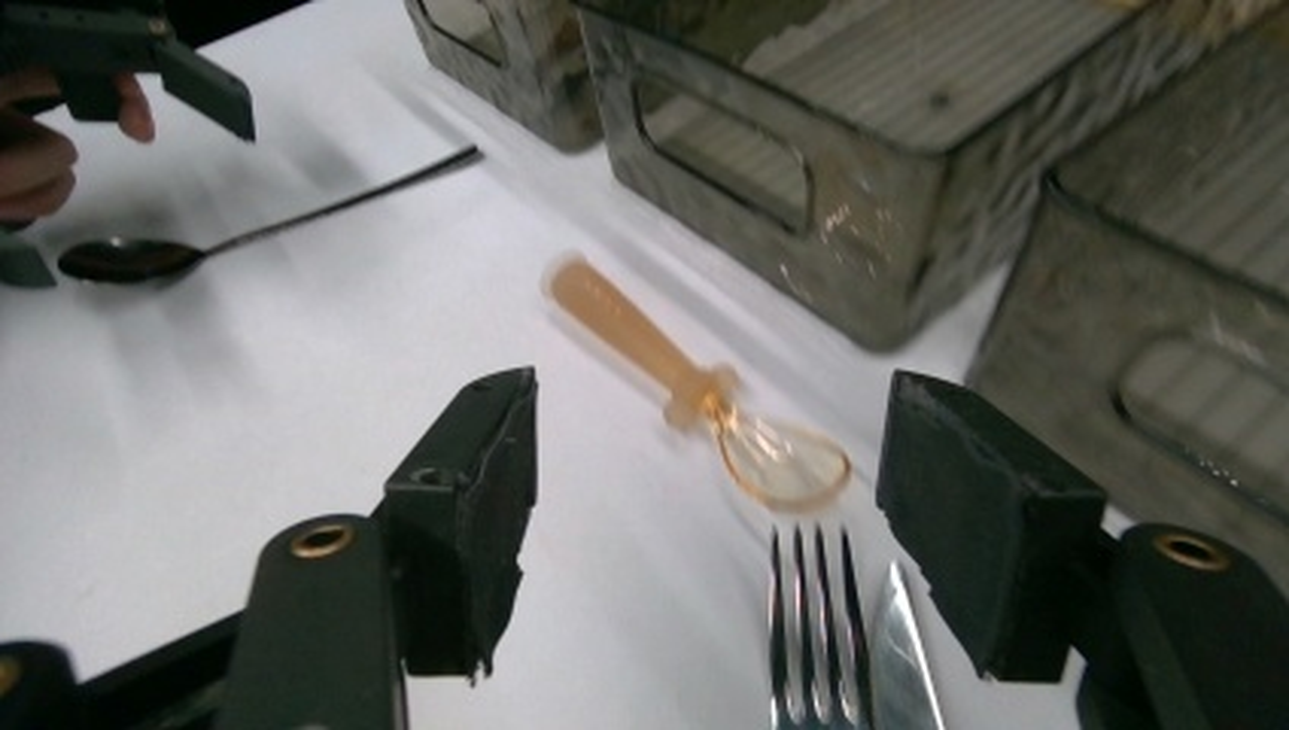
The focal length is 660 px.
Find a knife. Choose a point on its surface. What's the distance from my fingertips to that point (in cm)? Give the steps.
Where the fingertips would meet: pixel (695, 416), depth ≈ 11.2 cm
Knife: pixel (907, 682), depth ≈ 15.1 cm
Forward = object depth − fingertip depth = 15.1 − 11.2 = 3.9 cm
Right of the fingertips ≈ 5.2 cm
Down from the fingertips ≈ 6.4 cm
Straight-line distance = √(forward² + right² + down²) = √(3.9² + 5.2² + 6.4²) = 9.1 cm
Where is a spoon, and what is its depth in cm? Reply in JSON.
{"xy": [785, 463], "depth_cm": 19.1}
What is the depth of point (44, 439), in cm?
24.7
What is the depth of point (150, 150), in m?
0.370
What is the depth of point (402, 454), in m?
0.216
